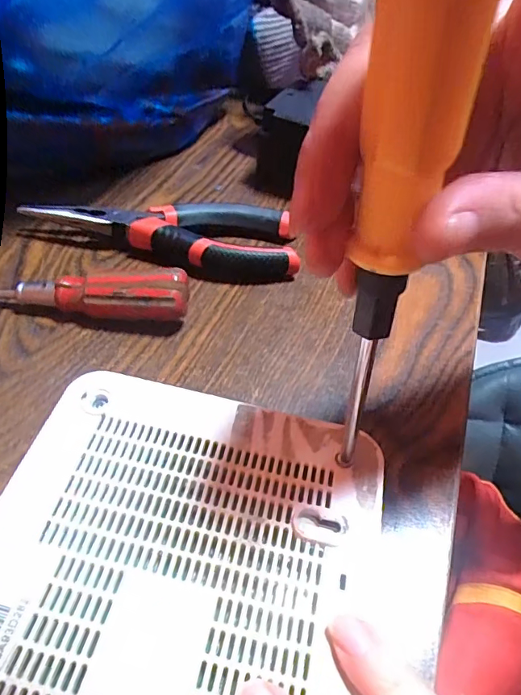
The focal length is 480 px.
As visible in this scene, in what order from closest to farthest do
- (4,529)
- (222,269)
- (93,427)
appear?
(4,529)
(93,427)
(222,269)

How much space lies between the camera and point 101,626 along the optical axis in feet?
0.433

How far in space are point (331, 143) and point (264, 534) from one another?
0.377 ft

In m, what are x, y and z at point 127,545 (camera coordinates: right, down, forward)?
(-0.040, 0.060, 0.147)

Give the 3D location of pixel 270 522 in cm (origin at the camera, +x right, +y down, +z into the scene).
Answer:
(0.3, 5.6, 15.5)

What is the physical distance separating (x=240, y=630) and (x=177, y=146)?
0.320 m

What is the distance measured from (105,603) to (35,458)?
0.175 feet

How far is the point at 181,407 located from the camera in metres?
0.179

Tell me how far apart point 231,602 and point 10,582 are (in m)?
0.063

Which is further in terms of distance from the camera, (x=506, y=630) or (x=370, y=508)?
(x=506, y=630)

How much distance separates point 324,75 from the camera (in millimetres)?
345

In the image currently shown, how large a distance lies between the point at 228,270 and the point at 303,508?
0.149 metres

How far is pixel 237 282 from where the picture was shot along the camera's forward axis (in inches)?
10.67

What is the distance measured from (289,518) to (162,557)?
41mm

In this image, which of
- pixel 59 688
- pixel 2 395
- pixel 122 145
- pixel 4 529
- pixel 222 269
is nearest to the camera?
pixel 59 688

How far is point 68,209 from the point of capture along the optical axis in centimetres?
27.7

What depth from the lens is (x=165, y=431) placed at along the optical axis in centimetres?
17.2

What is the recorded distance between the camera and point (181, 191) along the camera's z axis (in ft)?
1.068

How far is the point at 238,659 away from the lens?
0.428ft

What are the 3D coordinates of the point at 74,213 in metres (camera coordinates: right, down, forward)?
(-0.106, -0.077, 0.275)

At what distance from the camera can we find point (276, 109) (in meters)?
0.307

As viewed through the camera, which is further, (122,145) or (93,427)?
(122,145)
